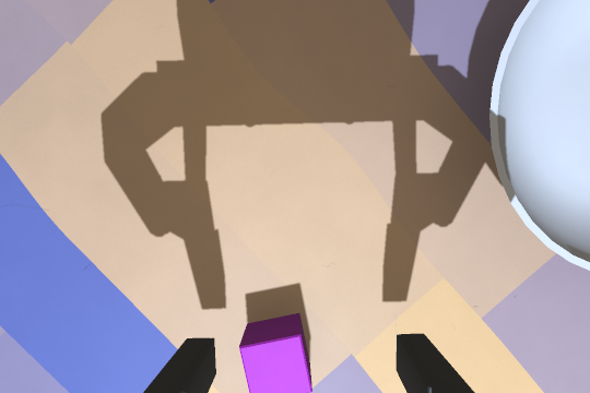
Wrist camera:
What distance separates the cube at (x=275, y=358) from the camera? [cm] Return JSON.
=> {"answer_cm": 14.0}
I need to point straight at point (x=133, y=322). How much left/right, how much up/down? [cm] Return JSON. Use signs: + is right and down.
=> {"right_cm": -7.9, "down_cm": -0.1}
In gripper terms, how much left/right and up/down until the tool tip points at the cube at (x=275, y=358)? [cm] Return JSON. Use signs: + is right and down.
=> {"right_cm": -1.2, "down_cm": 0.4}
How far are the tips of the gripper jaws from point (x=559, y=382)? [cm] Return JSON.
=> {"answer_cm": 13.2}
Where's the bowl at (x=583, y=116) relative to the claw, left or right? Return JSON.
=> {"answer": "right"}
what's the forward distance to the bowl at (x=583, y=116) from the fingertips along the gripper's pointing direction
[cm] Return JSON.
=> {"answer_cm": 3.0}
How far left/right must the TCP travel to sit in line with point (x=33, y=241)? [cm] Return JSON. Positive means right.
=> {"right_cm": -12.1}
